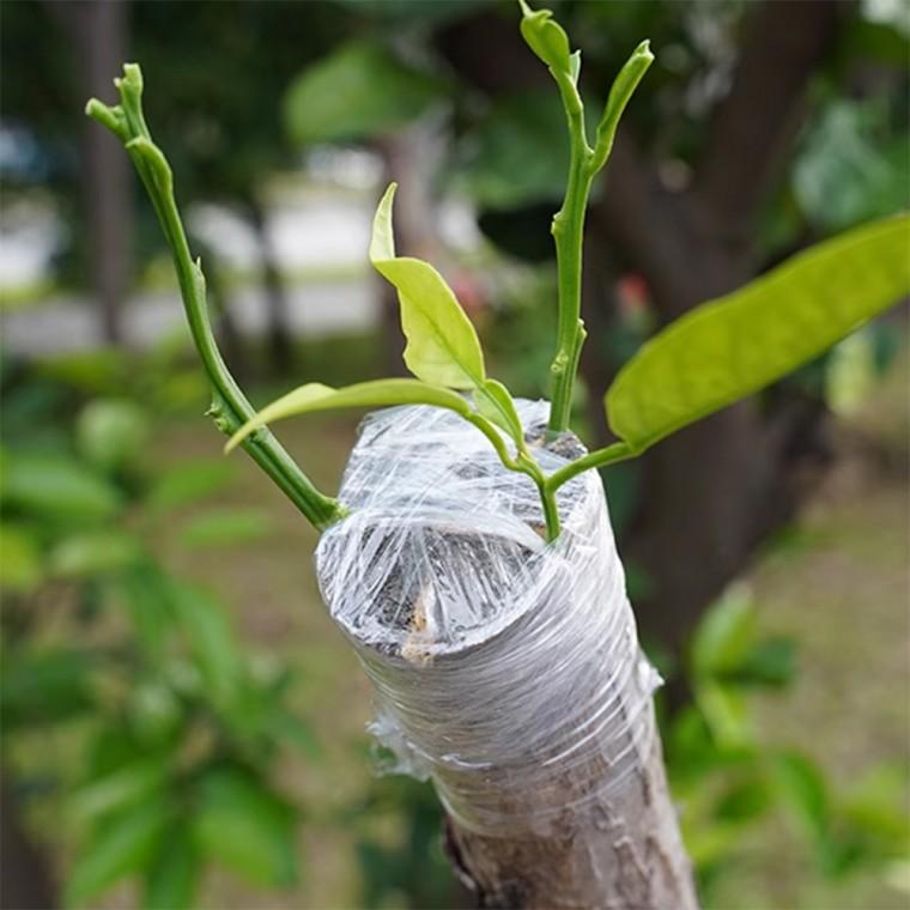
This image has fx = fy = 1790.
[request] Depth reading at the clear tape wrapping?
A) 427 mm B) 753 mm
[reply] A
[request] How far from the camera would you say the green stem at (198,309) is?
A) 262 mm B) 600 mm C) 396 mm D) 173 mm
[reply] C
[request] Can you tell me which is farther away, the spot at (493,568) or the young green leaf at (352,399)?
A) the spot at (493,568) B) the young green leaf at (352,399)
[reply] A
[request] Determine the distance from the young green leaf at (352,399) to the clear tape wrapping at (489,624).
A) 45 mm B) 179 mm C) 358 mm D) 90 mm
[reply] D
